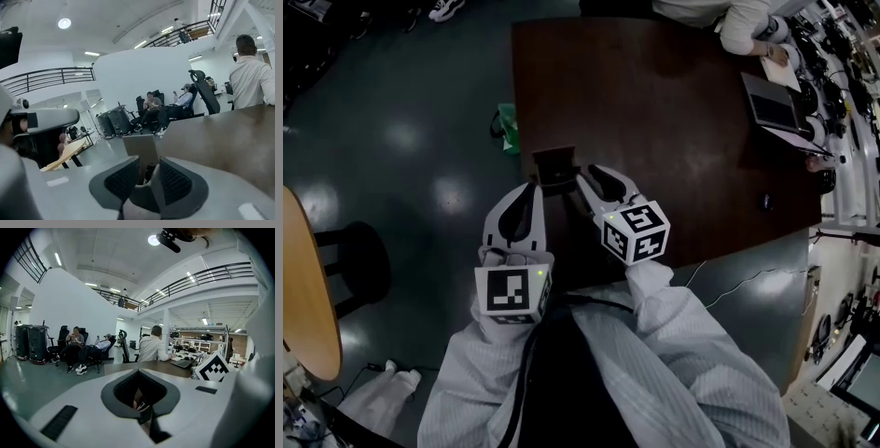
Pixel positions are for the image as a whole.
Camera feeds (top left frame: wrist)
Q: Quick sanity check: pixel column 91, row 81 more than 20 feet out from the camera?
A: no
Q: Report the depth value at pixel column 135, row 131. (in feet)
A: 9.9
Q: How far back from the lens is pixel column 114, row 78 (feet)?
A: 11.3
